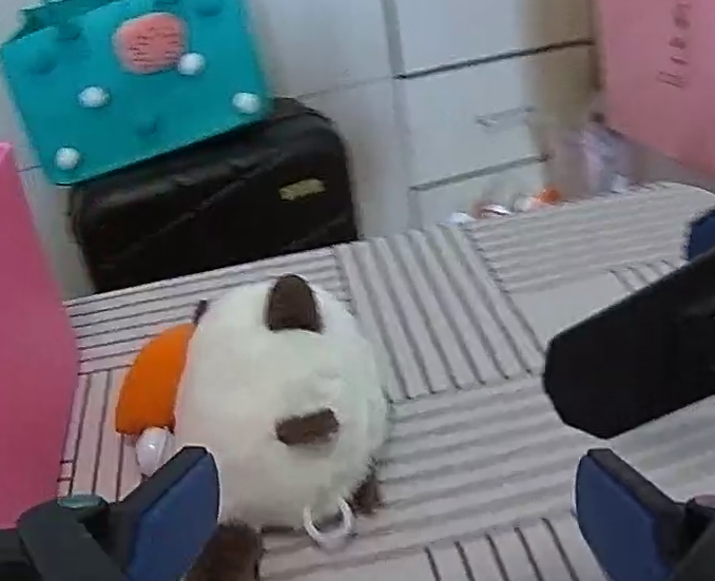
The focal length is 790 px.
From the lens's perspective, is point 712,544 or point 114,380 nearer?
point 712,544

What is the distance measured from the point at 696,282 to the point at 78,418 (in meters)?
0.284

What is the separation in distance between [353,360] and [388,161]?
1007 millimetres

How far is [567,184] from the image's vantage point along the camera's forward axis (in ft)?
4.149

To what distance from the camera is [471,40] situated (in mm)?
1171

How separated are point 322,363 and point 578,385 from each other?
0.128 meters

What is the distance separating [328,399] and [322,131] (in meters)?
0.765

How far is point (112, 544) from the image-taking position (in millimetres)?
103

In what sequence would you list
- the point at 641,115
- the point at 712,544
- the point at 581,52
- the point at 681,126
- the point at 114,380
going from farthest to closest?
the point at 581,52 → the point at 641,115 → the point at 681,126 → the point at 114,380 → the point at 712,544

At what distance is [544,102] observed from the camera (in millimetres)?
1256

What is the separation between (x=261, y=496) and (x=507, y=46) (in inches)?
42.86

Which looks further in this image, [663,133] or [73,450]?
[663,133]

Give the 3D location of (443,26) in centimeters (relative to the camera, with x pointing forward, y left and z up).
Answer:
(114.6, -12.9, 40.1)

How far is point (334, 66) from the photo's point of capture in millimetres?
1130

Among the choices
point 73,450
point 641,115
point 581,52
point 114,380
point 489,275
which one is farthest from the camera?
point 581,52

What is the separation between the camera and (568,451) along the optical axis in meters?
0.275

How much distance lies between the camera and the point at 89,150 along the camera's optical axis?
0.905 metres

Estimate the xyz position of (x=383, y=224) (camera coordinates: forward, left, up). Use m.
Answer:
(1.283, -0.042, 0.109)

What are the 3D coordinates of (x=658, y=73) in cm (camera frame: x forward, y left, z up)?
(92.4, -38.1, 27.7)

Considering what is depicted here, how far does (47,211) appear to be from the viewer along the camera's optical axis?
1.095 m

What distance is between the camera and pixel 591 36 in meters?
1.221

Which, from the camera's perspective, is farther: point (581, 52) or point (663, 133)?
point (581, 52)

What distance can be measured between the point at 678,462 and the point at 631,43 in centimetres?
84.0
